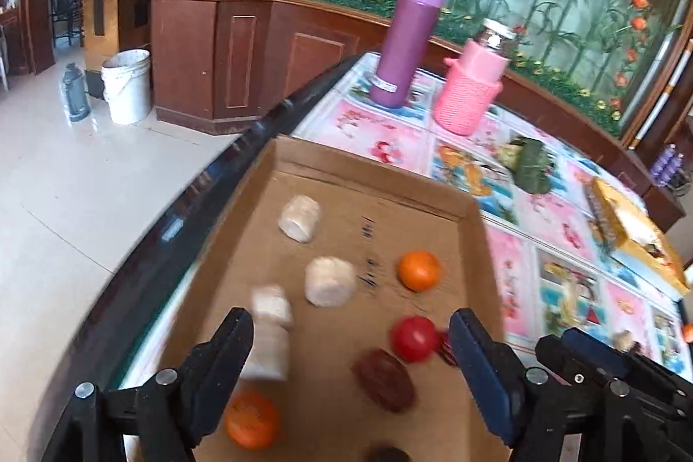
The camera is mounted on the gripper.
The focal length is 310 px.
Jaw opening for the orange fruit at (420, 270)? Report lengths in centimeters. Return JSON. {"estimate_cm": 3.5}
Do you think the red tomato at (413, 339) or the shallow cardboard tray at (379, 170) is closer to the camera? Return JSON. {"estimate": "red tomato"}
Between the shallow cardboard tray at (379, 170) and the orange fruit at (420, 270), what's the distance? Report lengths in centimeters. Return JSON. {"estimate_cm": 10.6}
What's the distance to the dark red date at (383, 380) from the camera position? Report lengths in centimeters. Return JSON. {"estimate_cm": 16.7}
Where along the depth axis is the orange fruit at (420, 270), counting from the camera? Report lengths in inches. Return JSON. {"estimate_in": 9.0}
